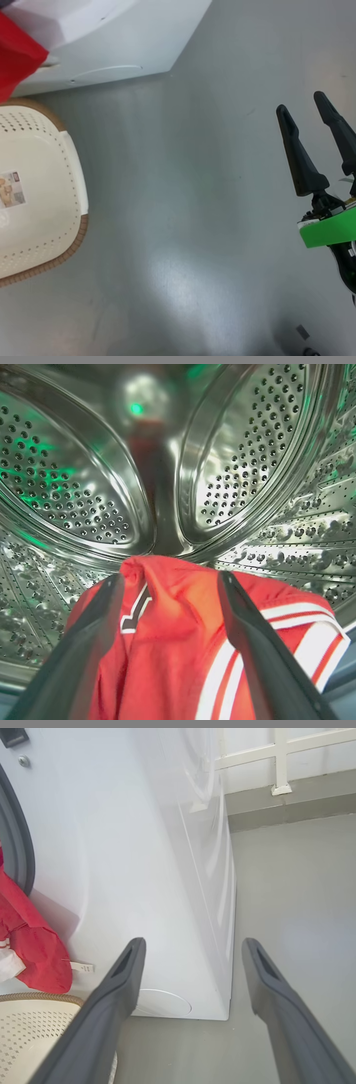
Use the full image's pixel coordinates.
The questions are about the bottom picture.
(1) The washing machine at pixel (127, 851) — depth (centimetres)? Reply in plain English.
Solution: In camera coordinates, the washing machine at pixel (127, 851) has a depth of 18.5 centimetres.
(2) Which has more distance from the camera: the surface at (208, 949) or the basket at pixel (7, 1034)? Reply in plain English.
Solution: Between the basket at pixel (7, 1034) and the surface at (208, 949), the more distant from the lens is the basket at pixel (7, 1034).
(3) Please verify whether the lens is less than 11 centimetres from the surface at (76, 849).
Solution: No
(4) The surface at (53, 989) further away than the surface at (20, 833)?
Solution: Yes
(5) What's the range from the camera to the surface at (13, 769) (centimetres)? Reply in plain English.
Solution: The distance from the camera to the surface at (13, 769) comes out to 17.7 centimetres.
